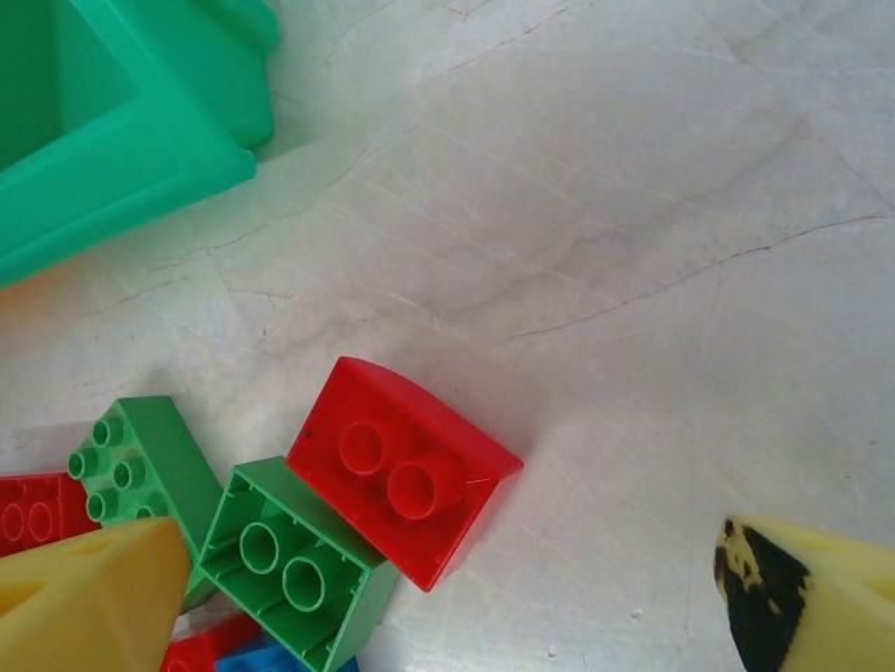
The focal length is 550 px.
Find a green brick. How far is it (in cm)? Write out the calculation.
Pixel: (281, 552)
Opposite edges: (223, 496), (369, 638)
Span in pixels = sqrt((369 - 223)^2 + (638 - 496)^2) = 204 px
Actual span: about 5.4 cm
Distance from the camera = focal length * actual span / span in pixels = 550 * 5.4 / 204 = 14.6 cm
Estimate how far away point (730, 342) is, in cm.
11.7
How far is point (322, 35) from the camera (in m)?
0.169
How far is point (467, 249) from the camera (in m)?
0.144
